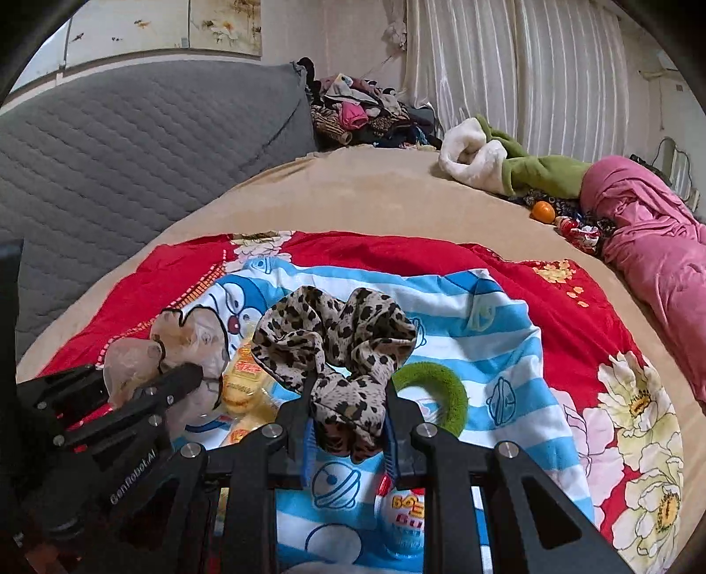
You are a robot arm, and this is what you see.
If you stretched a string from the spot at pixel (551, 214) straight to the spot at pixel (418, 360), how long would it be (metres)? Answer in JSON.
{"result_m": 0.598}
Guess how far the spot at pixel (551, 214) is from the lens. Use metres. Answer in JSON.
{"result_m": 0.515}
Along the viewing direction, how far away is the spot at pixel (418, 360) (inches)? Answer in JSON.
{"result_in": 9.1}
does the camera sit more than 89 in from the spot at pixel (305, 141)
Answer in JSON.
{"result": false}
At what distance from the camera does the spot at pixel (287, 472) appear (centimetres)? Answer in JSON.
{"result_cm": 6.3}
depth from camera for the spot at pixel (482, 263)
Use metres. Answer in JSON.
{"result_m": 0.290}
